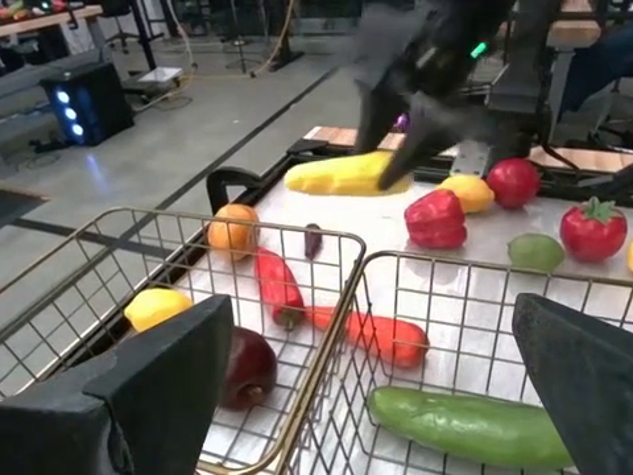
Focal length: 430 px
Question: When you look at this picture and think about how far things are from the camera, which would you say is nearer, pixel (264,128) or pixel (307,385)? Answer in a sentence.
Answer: Comparing how far pixel (264,128) and pixel (307,385) are from the camera, the nearer is pixel (307,385).

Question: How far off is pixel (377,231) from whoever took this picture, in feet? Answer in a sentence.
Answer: From the viewpoint of this photo, pixel (377,231) is 2.0ft away.

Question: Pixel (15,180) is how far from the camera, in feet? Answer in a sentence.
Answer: From the lens, pixel (15,180) is about 9.8ft away.

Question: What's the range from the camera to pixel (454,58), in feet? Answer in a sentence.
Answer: The distance between the camera and pixel (454,58) comes out to 1.0ft.

